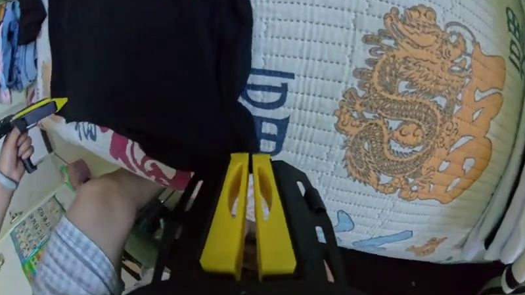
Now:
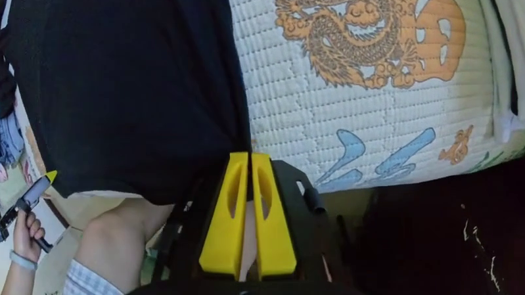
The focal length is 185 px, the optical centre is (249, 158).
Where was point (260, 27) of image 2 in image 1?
[319, 108]
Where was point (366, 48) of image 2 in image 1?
[394, 163]
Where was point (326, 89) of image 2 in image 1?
[345, 179]
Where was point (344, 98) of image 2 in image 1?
[356, 191]
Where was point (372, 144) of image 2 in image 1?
[359, 227]
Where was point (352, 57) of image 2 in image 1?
[379, 165]
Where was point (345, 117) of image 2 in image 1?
[349, 204]
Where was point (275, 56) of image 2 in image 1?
[319, 138]
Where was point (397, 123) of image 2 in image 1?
[387, 220]
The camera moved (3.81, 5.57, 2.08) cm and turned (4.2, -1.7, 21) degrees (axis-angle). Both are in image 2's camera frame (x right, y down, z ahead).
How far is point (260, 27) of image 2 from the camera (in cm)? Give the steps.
Same point in image 1: (319, 108)
Lens distortion: too large to triangulate
Estimated depth ~ 12.9 cm
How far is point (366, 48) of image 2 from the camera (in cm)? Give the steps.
Same point in image 1: (394, 163)
Lens distortion: too large to triangulate
Estimated depth ~ 12.1 cm
